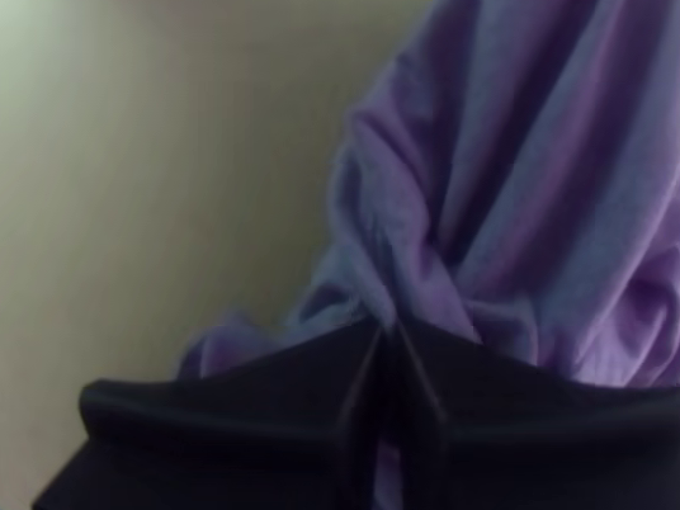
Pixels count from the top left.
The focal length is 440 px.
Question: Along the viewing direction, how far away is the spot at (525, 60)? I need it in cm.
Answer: Estimated at 9.5 centimeters.

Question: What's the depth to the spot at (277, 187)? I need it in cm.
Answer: 17.6 centimeters.

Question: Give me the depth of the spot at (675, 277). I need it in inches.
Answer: The camera is 4.3 inches from the spot at (675, 277).

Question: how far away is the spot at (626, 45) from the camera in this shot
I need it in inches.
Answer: 3.3 inches, roughly.

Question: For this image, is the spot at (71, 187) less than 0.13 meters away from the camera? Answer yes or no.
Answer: no

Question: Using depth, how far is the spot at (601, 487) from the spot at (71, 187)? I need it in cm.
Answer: Roughly 20.2 centimeters in a straight line.

